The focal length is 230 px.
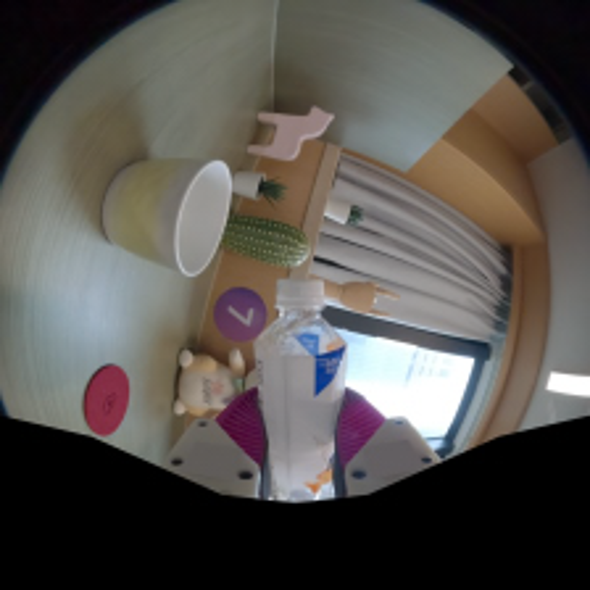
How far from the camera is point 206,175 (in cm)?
15.6

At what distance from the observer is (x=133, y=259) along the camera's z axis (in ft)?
0.599

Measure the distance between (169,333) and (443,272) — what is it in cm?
100.1

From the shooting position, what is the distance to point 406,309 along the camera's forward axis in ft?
2.894

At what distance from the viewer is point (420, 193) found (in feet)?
2.855

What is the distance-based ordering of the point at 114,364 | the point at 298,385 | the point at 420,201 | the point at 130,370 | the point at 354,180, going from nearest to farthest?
the point at 298,385, the point at 114,364, the point at 130,370, the point at 354,180, the point at 420,201

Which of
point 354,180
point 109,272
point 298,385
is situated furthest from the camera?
point 354,180

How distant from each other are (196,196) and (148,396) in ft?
0.928

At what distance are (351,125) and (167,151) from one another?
0.449 metres

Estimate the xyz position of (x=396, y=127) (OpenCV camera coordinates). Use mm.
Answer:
(229, -378, 380)

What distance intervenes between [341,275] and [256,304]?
0.411m

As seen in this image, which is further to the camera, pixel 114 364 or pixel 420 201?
pixel 420 201

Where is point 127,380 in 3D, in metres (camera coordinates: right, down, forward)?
(-0.196, 0.101, 0.200)

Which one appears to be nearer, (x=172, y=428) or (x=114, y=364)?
(x=114, y=364)

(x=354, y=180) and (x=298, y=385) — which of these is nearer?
(x=298, y=385)

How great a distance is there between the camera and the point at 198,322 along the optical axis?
45.2 centimetres

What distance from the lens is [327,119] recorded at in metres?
0.360

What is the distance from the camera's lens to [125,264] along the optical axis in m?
0.171

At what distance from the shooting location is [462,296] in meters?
0.885

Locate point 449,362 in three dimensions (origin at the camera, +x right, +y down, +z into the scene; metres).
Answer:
(1.003, 0.445, 1.211)

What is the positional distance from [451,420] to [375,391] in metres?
0.811

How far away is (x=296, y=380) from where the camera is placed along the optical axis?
103 millimetres

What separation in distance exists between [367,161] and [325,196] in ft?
1.781
